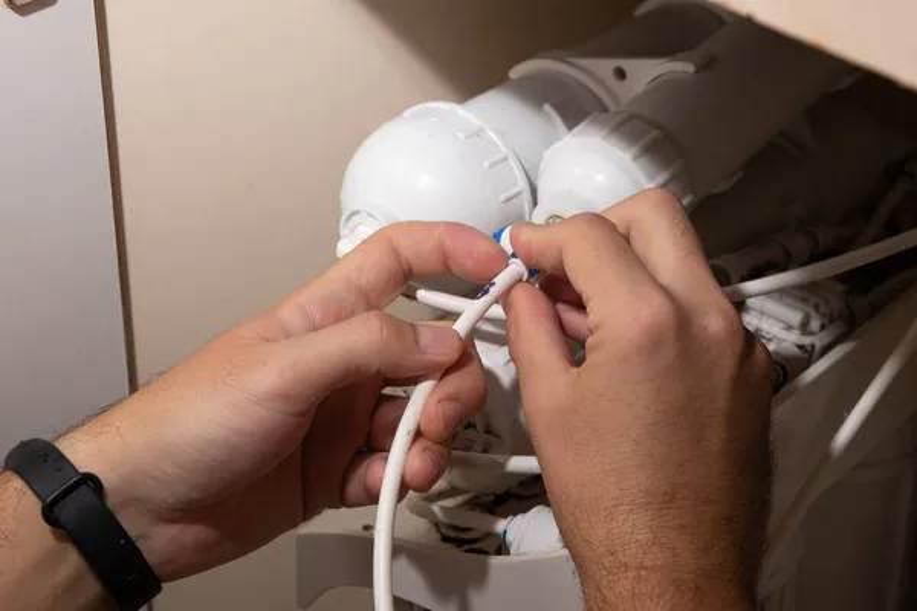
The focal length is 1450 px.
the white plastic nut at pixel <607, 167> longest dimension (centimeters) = 6.7
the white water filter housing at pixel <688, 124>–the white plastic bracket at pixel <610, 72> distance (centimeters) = 8.1
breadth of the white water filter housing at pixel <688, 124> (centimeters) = 6.1
